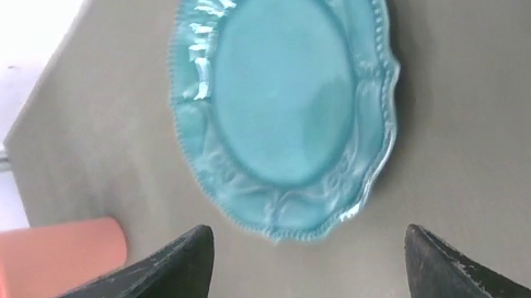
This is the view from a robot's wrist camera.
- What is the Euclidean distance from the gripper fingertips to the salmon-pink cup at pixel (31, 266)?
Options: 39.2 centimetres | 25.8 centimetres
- 39.2 centimetres
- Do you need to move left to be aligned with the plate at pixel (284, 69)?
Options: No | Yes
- Yes
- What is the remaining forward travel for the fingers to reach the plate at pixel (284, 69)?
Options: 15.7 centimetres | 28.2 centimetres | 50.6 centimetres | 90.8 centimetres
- 15.7 centimetres
